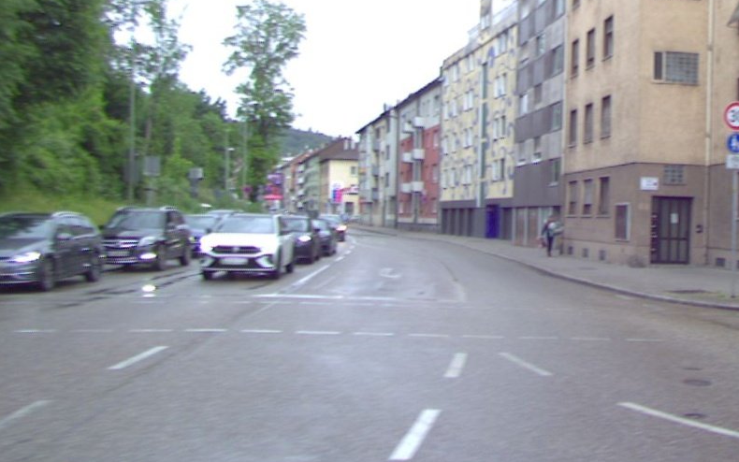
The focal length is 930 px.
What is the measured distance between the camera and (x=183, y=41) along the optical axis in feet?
218

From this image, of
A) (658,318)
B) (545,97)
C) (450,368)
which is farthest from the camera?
(545,97)

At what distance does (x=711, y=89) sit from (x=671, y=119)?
172cm

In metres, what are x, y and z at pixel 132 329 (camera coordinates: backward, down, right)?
(-11.66, 1.13, -2.74)

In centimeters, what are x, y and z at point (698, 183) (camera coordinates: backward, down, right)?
(-3024, -156, 1118)

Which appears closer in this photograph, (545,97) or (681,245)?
(681,245)

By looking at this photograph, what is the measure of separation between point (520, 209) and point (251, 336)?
4211cm

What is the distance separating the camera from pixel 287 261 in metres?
24.4

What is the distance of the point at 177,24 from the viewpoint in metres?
65.0

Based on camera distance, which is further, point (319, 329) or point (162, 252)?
point (162, 252)

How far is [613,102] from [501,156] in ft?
94.6

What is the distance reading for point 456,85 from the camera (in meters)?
74.6

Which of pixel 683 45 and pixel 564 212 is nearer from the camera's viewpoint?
pixel 683 45

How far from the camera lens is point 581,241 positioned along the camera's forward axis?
37.0 m

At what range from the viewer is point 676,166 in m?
30.3

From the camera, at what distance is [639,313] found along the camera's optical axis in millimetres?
14374

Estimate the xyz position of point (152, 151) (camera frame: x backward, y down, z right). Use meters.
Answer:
(-55.37, -4.33, -11.87)

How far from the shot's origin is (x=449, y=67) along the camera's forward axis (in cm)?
7796

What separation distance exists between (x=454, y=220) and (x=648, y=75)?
4610 cm

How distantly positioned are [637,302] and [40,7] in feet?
90.2

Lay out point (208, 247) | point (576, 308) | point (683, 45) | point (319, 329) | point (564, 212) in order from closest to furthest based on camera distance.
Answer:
point (319, 329) < point (576, 308) < point (208, 247) < point (683, 45) < point (564, 212)

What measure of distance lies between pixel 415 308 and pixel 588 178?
2376 cm

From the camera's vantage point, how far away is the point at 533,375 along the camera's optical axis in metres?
8.41
